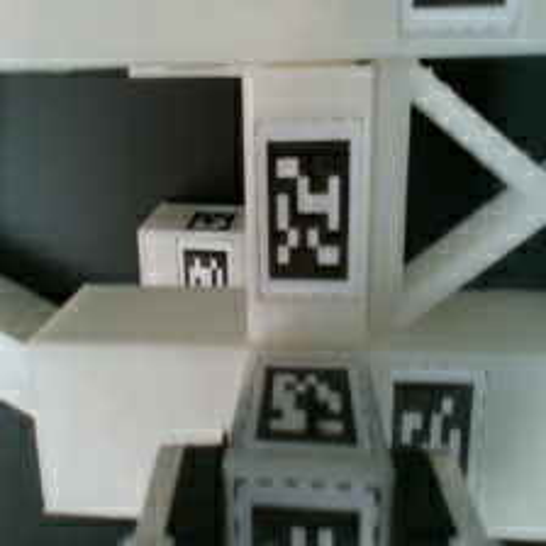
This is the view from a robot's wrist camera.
How far is the slab @ <135, 342> from the point at <491, 425>, in m?

approximately 0.085 m

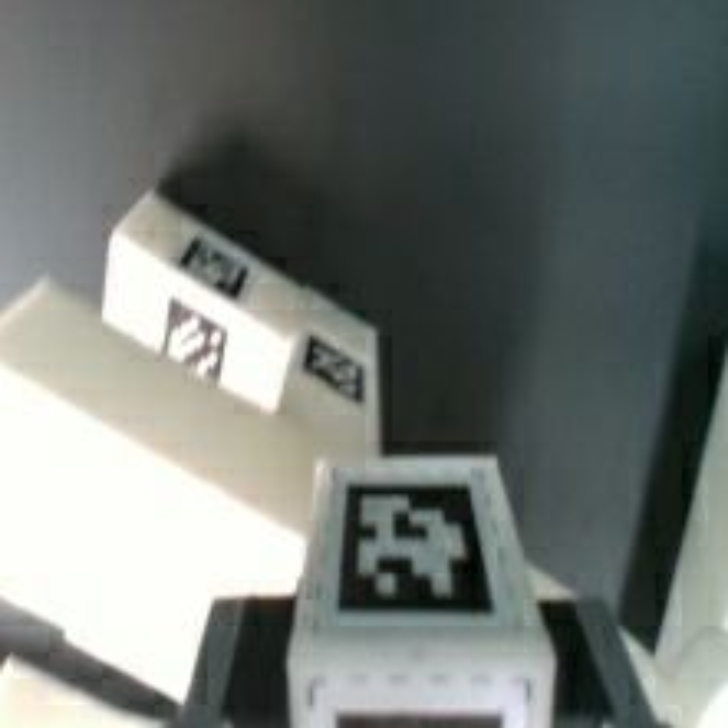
How far is the point at <140, 37> from the point at <159, 387>, in m?

approximately 0.099 m

